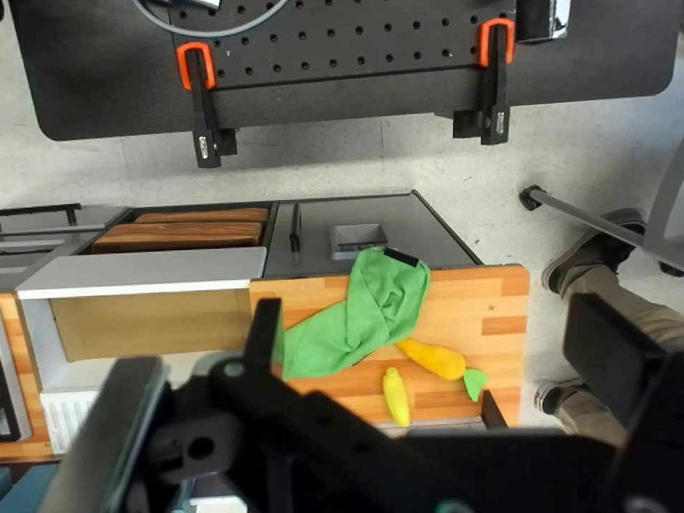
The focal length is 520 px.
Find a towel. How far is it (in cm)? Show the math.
Position in the image: (365, 323)
Edge pixels: (307, 377), (411, 265)
Apparent span = √((411 - 307)² + (377 - 265)²) = 153 px
Physical span ≈ 21.3 cm
Distance from the camera = focal length × physical span / apparent span = 520 × 21.3 / 153 = 72.4 cm
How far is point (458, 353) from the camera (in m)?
0.749
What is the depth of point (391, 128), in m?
1.210
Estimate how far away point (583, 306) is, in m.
0.152
